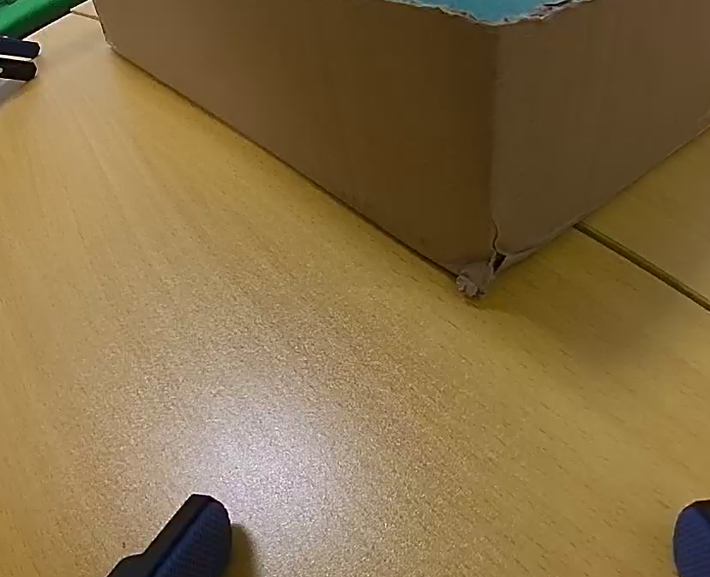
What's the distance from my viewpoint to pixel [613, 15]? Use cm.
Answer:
11.3 centimeters
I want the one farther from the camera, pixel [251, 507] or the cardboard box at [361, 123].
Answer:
The cardboard box at [361, 123]
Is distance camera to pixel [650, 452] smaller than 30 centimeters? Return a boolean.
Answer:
True
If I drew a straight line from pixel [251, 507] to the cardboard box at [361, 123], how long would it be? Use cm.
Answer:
11.2 centimeters
